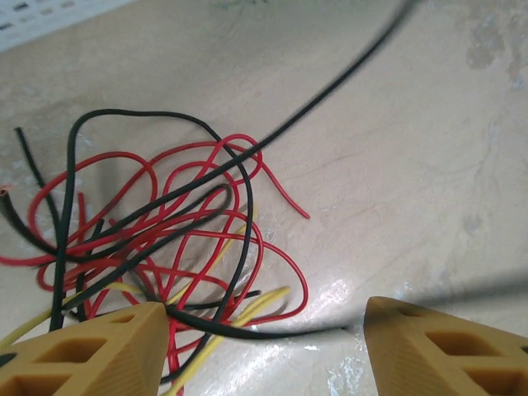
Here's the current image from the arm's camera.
The up/down move of the end effector in its own frame that lines it up with the white basket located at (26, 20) is 0.08 metres up.
In the photo, the white basket is found to the left of the gripper.
The camera depth at the white basket is 0.18 metres.
